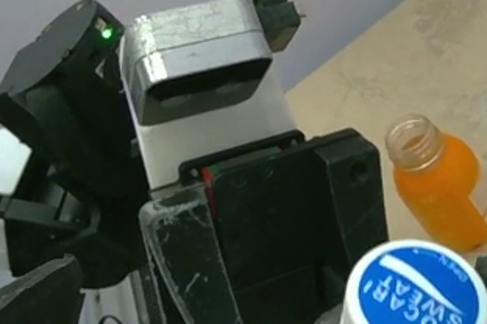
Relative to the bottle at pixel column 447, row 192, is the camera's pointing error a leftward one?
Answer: yes
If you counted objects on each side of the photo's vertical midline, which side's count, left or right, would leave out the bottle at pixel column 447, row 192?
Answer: left
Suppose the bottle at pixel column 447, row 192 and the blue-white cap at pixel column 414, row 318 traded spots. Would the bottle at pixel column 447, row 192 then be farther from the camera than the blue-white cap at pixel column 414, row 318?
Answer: no
